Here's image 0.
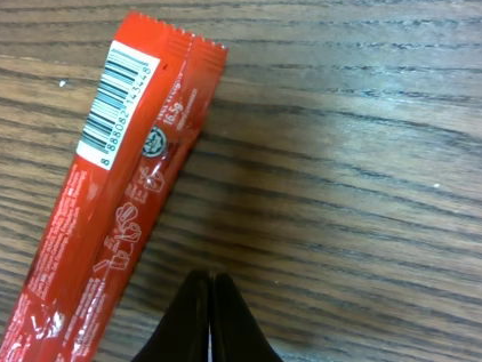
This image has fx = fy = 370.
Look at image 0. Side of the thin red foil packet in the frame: left.
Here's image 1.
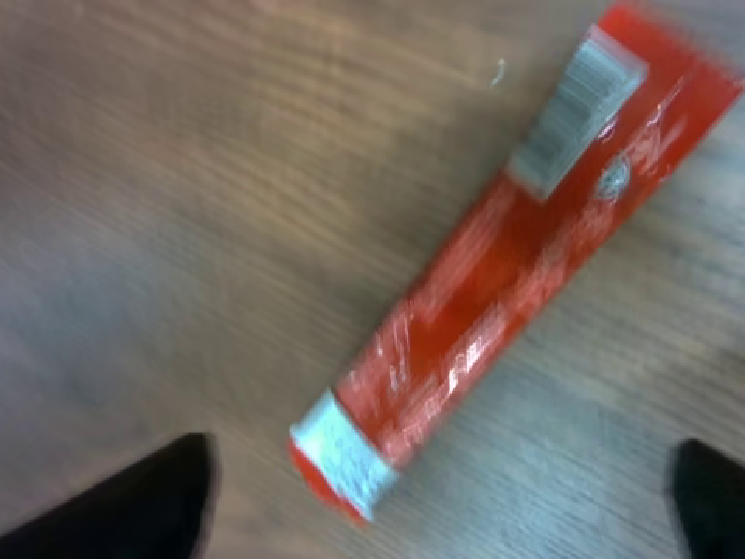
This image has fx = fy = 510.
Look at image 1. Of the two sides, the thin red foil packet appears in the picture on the right.
